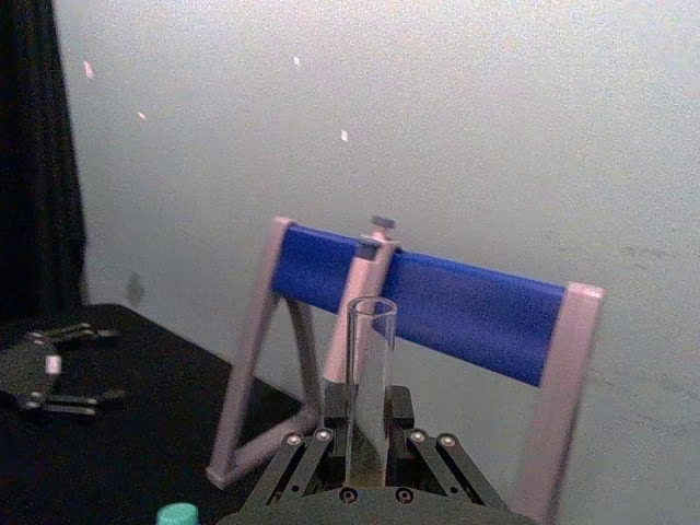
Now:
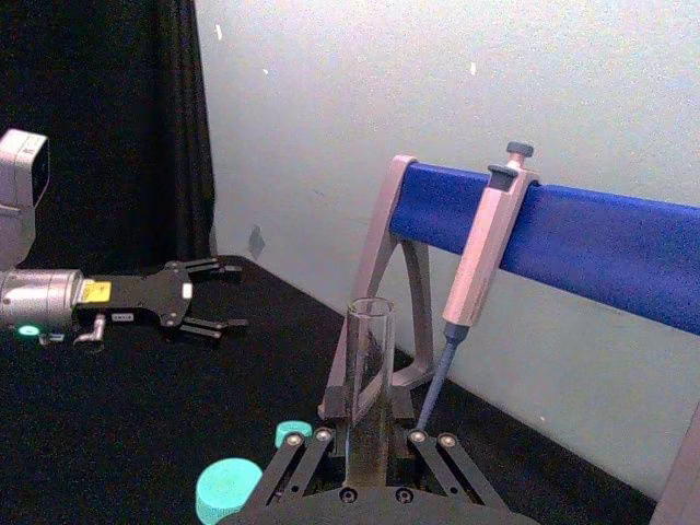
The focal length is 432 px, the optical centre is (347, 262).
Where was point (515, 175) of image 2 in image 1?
[380, 246]
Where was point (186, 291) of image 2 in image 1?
[52, 365]
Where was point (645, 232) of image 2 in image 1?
[484, 296]
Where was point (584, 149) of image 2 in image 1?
[440, 213]
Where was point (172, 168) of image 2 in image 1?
[32, 212]
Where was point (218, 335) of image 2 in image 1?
[92, 411]
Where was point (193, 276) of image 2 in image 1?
[60, 345]
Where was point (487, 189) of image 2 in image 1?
[356, 259]
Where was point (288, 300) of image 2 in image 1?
[172, 353]
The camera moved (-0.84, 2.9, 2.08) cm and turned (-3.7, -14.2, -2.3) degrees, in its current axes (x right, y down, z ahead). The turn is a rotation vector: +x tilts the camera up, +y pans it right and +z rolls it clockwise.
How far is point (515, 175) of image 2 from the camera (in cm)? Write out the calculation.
Match in image 1: (380, 246)
Lens distortion: small
Without the rotation = (380, 246) rotated by (3.7, 14.2, 2.3) degrees = (494, 220)
Shift in y = 220 - 175 = 45 px
Pixels from centre = 220 - 262 = -42 px
Depth = (focal length · move down - pixels from centre · move ahead) / shift = (432 · 2.9 - (-42) · 2.08) / 45 = (1252.8 - (-87.36)) / 45 = 1340.16 / 45 = 29.8 cm
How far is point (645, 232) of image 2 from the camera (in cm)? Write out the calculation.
Match in image 1: (484, 296)
Lens distortion: small
Without the rotation = (484, 296) rotated by (3.7, 14.2, 2.3) degrees = (613, 279)
Shift in y = 279 - 232 = 47 px
Pixels from centre = 279 - 262 = 17 px
Depth = (focal length · move down - pixels from centre · move ahead) / shift = (432 · 2.9 - 17 · 2.08) / 47 = (1252.8 - 35.36) / 47 = 1217.44 / 47 = 25.9 cm
